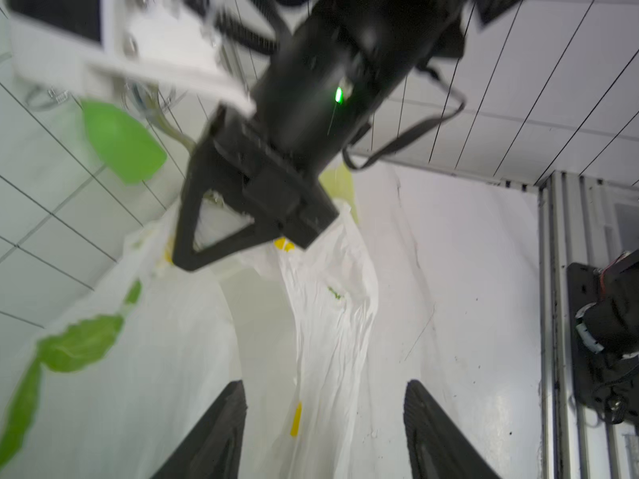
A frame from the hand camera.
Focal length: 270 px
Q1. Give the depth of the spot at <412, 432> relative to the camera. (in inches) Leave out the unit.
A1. 3.3

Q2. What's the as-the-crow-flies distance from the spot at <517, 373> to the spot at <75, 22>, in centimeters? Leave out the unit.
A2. 50.6

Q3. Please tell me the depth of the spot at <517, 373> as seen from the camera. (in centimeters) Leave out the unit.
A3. 36.2

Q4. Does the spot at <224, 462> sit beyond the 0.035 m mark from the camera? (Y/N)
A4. Y.

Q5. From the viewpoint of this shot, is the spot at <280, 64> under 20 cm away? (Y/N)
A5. Y.

